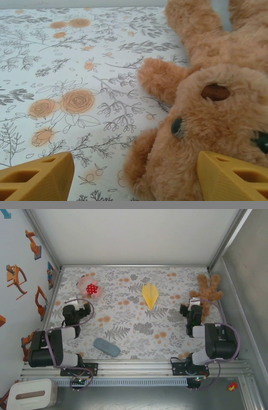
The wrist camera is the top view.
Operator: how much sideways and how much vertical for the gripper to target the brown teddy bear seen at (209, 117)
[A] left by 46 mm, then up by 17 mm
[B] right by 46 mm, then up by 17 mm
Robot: B
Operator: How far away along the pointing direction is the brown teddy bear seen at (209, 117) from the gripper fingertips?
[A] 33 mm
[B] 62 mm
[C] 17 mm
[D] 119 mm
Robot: C
